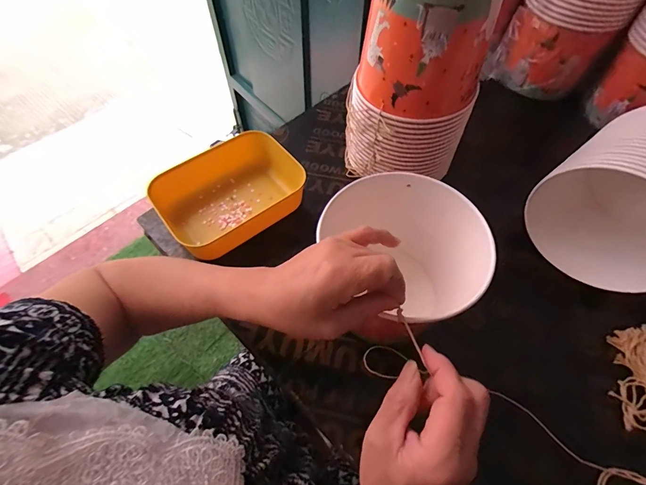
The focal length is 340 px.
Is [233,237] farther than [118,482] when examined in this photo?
Yes

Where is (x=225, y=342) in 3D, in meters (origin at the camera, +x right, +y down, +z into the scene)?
(-0.343, 0.349, 1.195)

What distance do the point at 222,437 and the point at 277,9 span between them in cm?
93.6

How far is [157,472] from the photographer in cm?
21.9

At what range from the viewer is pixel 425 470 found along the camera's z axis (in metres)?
0.212

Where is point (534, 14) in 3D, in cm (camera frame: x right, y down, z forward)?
(33.8, -36.3, 54.5)

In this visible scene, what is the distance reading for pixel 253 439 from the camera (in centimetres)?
30.3

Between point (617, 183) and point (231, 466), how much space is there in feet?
1.858

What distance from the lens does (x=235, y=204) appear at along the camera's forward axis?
0.507 meters

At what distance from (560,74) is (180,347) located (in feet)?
4.192

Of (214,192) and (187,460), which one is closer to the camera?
(187,460)

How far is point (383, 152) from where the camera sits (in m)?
0.470

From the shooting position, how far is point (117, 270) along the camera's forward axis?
345 mm

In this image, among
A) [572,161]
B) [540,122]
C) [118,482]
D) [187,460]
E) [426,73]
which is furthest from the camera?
[540,122]

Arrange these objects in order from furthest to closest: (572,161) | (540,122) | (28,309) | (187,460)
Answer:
(540,122), (572,161), (28,309), (187,460)

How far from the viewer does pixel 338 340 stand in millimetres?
407

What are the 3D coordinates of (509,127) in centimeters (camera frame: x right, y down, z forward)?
(35.1, -21.6, 64.3)

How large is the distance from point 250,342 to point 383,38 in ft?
1.238

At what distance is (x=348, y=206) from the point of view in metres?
0.388

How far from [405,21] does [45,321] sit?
0.420 meters

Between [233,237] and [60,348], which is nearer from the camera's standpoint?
[60,348]

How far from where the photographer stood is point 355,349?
15.82 inches

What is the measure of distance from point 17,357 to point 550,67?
796 millimetres
